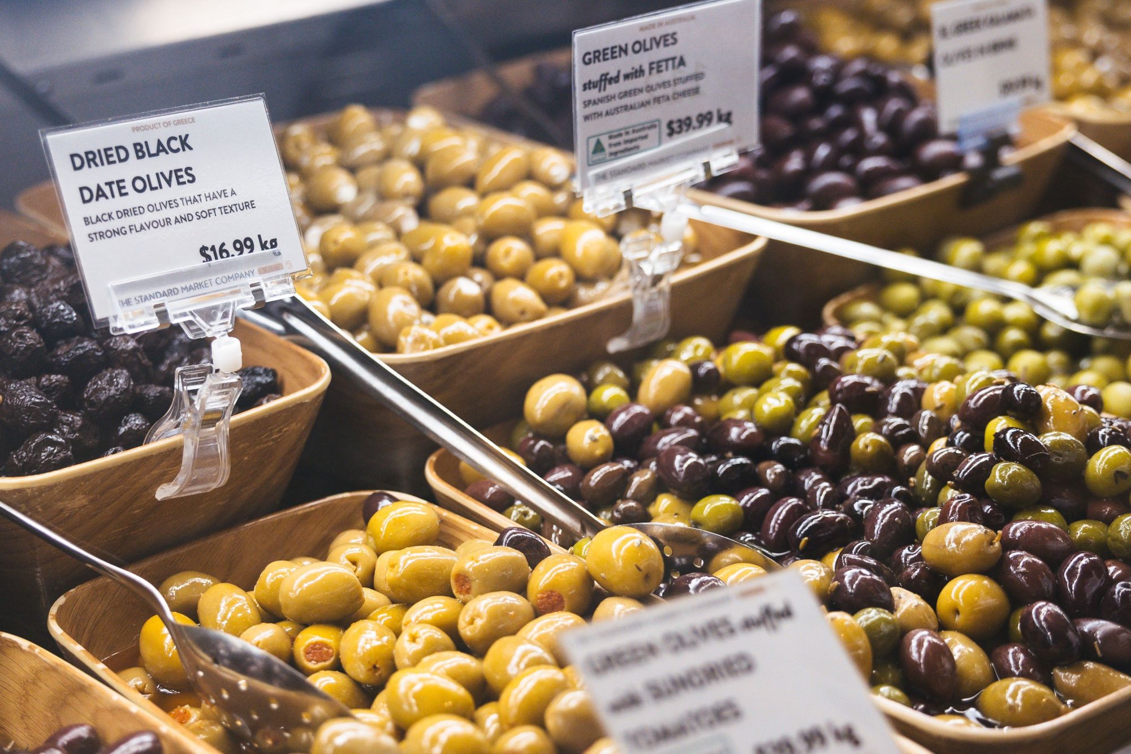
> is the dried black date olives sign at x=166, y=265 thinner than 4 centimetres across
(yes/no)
no
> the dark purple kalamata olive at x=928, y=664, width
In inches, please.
0.7 inches
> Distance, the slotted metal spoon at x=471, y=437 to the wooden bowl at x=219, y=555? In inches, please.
4.1 inches
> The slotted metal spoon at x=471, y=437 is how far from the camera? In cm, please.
58.9 centimetres
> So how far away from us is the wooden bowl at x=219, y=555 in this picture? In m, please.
0.571 metres
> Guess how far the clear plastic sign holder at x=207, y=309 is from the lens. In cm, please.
55.0 centimetres
